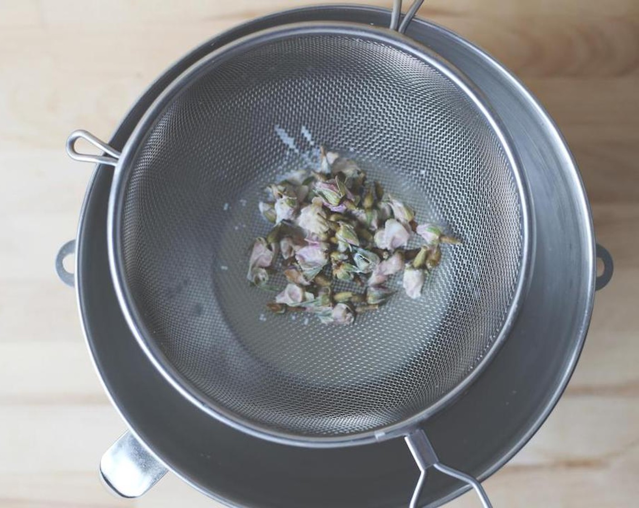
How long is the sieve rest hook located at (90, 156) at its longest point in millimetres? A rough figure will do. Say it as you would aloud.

Twenty-five millimetres.

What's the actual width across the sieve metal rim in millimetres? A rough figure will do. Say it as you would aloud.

One hundred ninety-nine millimetres.

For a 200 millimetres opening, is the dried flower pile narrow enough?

Yes.

